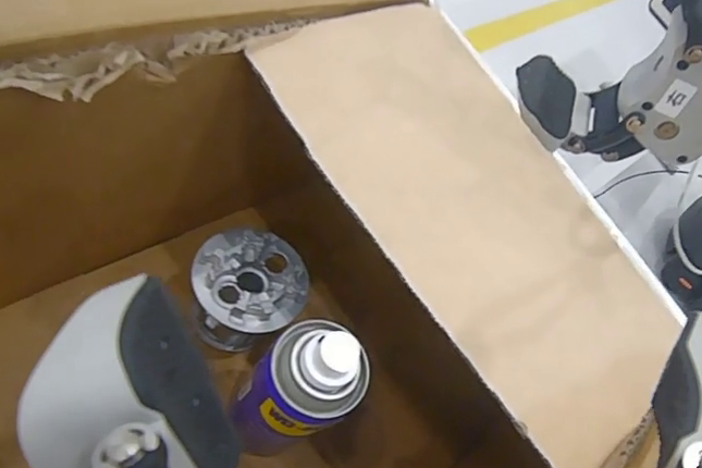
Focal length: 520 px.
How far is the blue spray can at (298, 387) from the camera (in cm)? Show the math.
Physical size ≈ 4.3 cm
Endpoints: (276, 338), (318, 430)
Size in pixels = √((318 - 276)² + (430 - 338)²) = 101 px
Depth = focal length · physical size / size in pixels = 520 · 4.3 / 101 = 22.1 cm
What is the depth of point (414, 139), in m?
0.24
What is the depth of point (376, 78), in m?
0.24
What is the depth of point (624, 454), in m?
0.22
